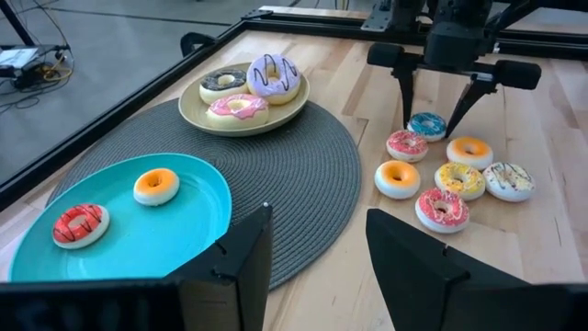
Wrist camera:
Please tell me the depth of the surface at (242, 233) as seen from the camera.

~3.2 in

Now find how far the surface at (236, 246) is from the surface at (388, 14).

~28.4 in

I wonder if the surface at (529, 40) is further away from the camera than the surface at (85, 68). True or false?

false

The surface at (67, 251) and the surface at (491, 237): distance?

~16.2 in

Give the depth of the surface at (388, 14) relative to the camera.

~25.9 in

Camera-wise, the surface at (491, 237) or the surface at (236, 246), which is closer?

the surface at (236, 246)

